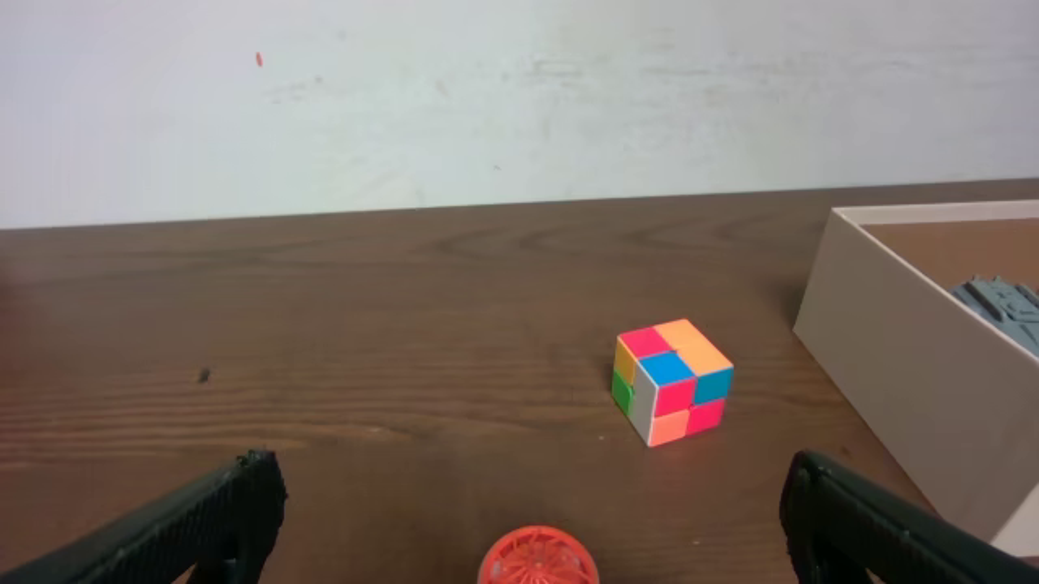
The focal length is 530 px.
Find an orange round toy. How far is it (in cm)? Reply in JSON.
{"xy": [539, 557], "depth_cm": 22.9}
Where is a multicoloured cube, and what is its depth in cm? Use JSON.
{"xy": [672, 372], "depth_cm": 29.1}
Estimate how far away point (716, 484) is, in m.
0.29
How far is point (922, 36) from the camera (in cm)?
55.0
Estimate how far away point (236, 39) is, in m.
0.50
